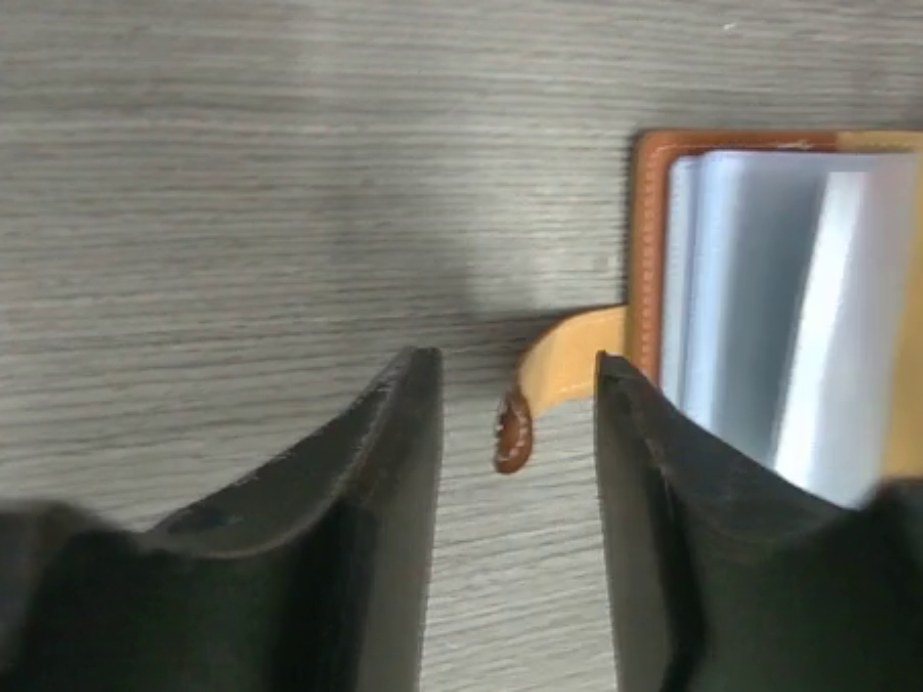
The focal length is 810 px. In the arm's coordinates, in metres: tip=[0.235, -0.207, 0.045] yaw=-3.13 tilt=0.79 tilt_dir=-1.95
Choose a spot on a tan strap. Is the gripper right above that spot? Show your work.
Tan strap: pixel (557, 371)
Going straight down, the gripper lands at: (464, 334)
Gap right in the image ≈ 0.023 m
Gap up in the image ≈ -0.011 m
Image right, in the arm's axes = (cos(yaw), sin(yaw)) = (cos(-3.13), sin(-3.13)) = (-1.000, -0.012)
Image up, in the arm's axes = (-sin(yaw), cos(yaw)) = (0.012, -1.000)
Move = gap right × image right + gap up × image up = 0.023 × (-1.000, -0.012) + (-0.011) × (0.012, -1.000) = (-0.023, 0.011) m
Goal = tip + move = (0.235, -0.207) + (-0.023, 0.011) = (0.212, -0.196) m
Length of the move = √((-0.023)² + 0.011²) = 0.025 m
Lined up (within 0.02 m)? 0.025 ≥ 0.02, so no
